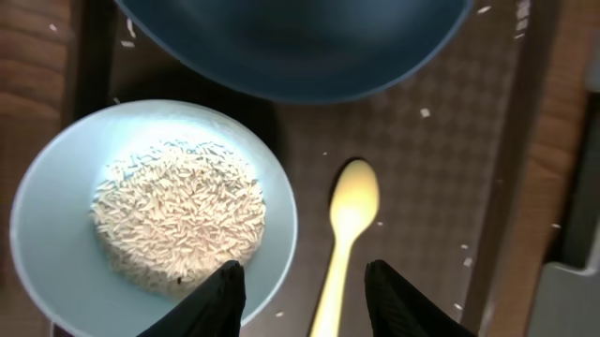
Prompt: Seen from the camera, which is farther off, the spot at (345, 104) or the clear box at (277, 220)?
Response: The camera can't see the clear box from here.

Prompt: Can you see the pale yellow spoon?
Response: Yes.

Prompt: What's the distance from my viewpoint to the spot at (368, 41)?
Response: Close to 18.4 centimetres.

